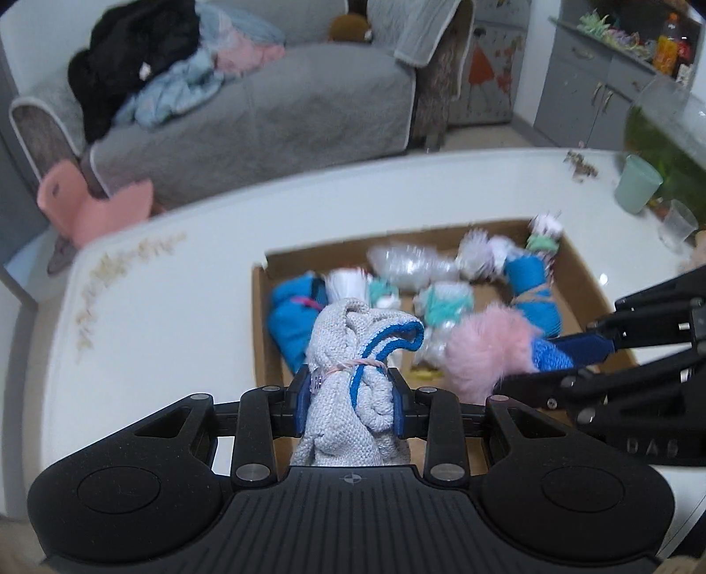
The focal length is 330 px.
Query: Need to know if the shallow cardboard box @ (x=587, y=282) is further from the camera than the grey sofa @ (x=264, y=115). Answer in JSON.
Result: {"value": false}
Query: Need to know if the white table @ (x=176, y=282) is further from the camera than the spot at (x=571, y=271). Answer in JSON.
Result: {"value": true}
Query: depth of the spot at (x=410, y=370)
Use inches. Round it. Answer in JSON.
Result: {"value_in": 11}
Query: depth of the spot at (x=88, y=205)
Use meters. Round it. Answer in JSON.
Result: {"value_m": 0.76}
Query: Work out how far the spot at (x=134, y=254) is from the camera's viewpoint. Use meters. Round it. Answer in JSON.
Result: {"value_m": 0.36}
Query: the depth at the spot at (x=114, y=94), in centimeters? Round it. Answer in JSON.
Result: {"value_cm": 69}
